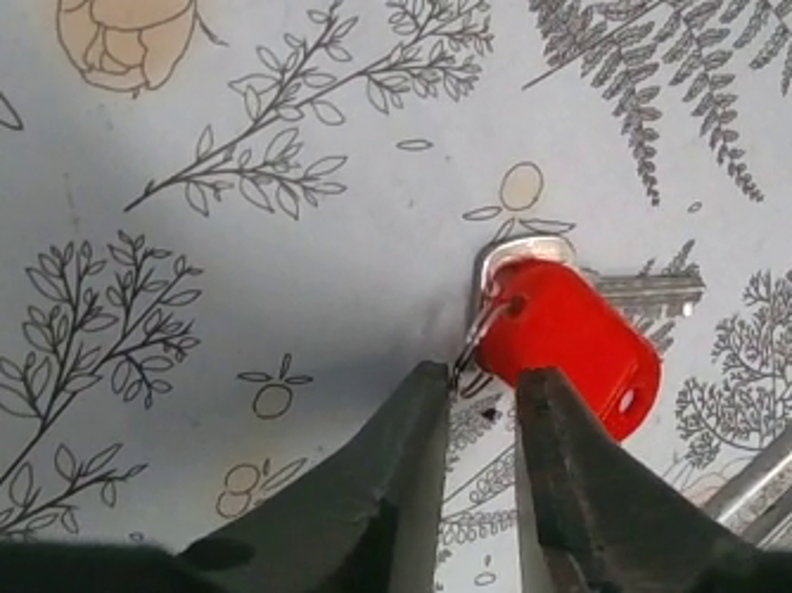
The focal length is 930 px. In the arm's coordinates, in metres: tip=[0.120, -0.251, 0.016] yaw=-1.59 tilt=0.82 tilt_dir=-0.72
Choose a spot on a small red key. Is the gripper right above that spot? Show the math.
Small red key: pixel (553, 323)
Spot straight below the gripper: (463, 378)
Offset right in the image ~ 0.013 m
Offset up in the image ~ 0.009 m
Image right, in the arm's axes = (cos(yaw), sin(yaw)) = (cos(-1.59), sin(-1.59)) = (-0.019, -1.000)
Image up, in the arm's axes = (-sin(yaw), cos(yaw)) = (1.000, -0.019)
Move = offset right * image right + offset up * image up = 0.013 * (-0.019, -1.000) + 0.009 * (1.000, -0.019) = (0.009, -0.013) m
New position = tip + move = (0.120, -0.251) + (0.009, -0.013) = (0.129, -0.264) m
Length of the move = sqrt(0.009**2 + (-0.013)**2) = 0.016 m
Lined up (within 0.02 m)? 0.016 < 0.02, so yes
